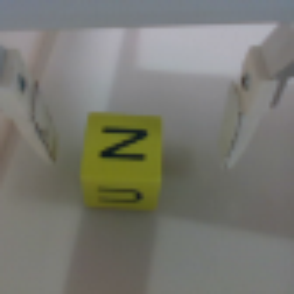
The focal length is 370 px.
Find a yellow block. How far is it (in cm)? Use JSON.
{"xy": [124, 159], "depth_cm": 15.7}
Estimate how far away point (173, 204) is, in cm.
18.7
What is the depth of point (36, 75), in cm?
22.3
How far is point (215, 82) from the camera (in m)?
0.224
